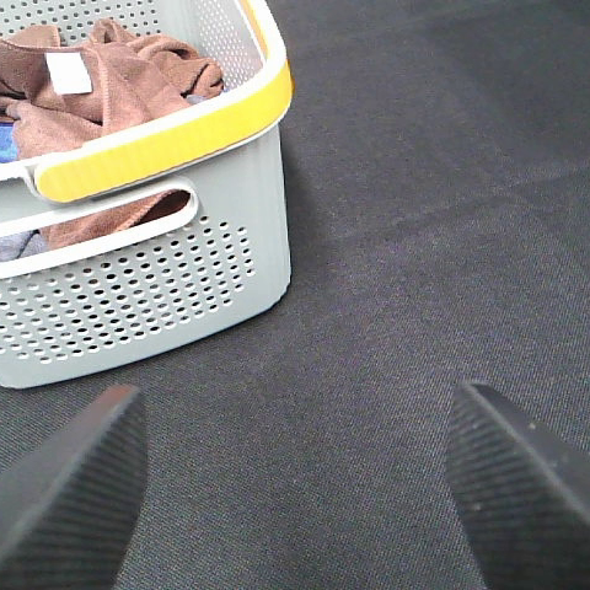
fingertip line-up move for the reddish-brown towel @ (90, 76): Left by 152 millimetres / up by 43 millimetres.
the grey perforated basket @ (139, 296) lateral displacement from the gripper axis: Left by 92 millimetres.
